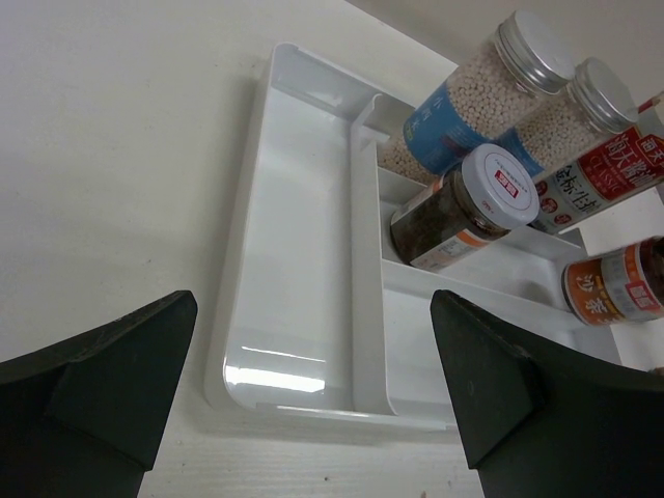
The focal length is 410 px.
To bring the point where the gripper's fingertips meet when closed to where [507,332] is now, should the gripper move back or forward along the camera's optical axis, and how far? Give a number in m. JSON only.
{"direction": "back", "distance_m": 0.052}

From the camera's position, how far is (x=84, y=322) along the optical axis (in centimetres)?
20.7

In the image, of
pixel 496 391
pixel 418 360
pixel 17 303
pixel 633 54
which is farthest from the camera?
pixel 633 54

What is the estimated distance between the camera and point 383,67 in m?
0.439

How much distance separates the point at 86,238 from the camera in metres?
0.225

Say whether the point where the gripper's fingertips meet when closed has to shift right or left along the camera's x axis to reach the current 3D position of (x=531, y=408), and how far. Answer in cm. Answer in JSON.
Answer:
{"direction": "right", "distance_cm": 4.4}

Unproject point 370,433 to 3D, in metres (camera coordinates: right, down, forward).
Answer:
(0.030, 0.114, 0.257)

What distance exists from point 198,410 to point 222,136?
18.9 centimetres

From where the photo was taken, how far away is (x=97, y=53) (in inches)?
10.89

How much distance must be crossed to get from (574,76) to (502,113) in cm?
6.6

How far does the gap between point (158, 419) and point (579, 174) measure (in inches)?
14.71

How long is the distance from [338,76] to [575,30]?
384 millimetres

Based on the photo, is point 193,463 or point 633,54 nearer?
point 193,463

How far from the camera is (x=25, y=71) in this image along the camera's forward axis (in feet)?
0.812

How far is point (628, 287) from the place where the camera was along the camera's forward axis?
30.6 cm

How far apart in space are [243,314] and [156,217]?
0.265 ft

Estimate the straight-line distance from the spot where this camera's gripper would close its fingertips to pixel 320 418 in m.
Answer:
0.088

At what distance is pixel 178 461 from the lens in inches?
7.95

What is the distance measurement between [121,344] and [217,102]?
0.253 m

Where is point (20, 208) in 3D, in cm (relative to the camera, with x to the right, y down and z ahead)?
(-16.3, -2.5, 21.5)

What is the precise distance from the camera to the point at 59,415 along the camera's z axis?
78mm

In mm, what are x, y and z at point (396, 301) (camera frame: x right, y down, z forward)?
(55, 35, 308)

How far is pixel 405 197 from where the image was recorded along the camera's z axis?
33.8cm

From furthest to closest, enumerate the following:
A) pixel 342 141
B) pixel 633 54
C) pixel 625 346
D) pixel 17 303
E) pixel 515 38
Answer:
pixel 633 54, pixel 625 346, pixel 342 141, pixel 515 38, pixel 17 303

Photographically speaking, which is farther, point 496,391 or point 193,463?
point 193,463

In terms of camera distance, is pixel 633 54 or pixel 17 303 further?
pixel 633 54

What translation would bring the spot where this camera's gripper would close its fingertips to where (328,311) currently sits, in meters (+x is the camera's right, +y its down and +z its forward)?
(0.008, 0.022, 0.128)
